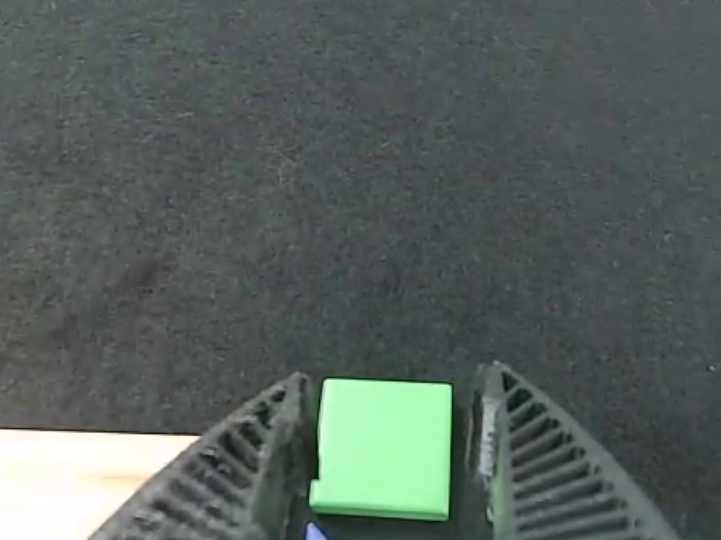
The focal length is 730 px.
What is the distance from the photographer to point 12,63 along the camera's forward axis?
0.907 ft

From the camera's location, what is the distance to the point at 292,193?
24.4cm

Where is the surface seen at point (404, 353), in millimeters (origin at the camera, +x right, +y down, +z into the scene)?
(13, 25, 213)

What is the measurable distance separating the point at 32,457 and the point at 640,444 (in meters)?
0.165

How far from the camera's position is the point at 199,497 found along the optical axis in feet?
0.324

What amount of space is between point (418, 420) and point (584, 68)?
6.13 inches

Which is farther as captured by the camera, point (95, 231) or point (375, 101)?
point (375, 101)

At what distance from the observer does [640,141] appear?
254 mm

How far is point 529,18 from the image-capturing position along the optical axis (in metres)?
0.285

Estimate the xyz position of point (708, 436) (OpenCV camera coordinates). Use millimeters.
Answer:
(96, 46, 199)

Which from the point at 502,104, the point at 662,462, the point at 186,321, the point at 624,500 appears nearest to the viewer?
the point at 624,500

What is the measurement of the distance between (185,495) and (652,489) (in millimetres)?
140

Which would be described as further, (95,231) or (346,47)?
(346,47)

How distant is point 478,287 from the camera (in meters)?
0.224

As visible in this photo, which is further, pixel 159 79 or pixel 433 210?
pixel 159 79

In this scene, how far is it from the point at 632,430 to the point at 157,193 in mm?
165

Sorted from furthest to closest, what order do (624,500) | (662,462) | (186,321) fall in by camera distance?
(186,321) > (662,462) > (624,500)

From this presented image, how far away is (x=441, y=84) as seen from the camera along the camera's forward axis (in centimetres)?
26.8

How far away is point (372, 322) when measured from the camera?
218 mm

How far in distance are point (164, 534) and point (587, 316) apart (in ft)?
0.518

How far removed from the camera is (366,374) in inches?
8.26

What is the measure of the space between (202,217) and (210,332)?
0.139 ft

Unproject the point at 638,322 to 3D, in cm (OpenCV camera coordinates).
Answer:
(8.3, 1.6, 21.7)
